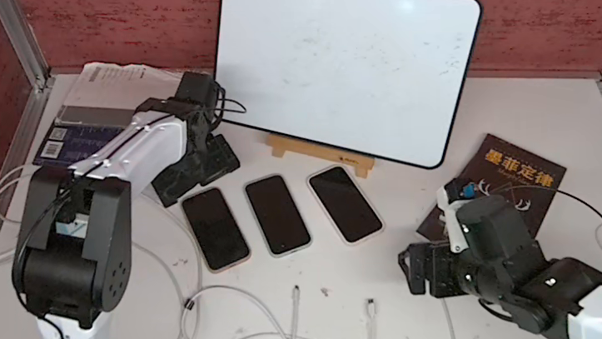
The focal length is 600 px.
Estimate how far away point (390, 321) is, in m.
0.912
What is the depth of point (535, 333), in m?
0.604
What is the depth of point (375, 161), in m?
1.045
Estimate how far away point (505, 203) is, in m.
0.656
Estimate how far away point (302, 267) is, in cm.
96.4
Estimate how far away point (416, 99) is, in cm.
97.1
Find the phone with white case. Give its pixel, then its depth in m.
(282, 228), 0.995 m
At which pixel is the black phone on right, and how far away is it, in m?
(350, 212), 1.013 m
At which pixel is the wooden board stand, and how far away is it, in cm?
(281, 144), 107.0 cm
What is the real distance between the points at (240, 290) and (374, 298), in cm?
20.5
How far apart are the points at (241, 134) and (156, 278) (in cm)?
29.0
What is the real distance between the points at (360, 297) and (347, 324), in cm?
4.5
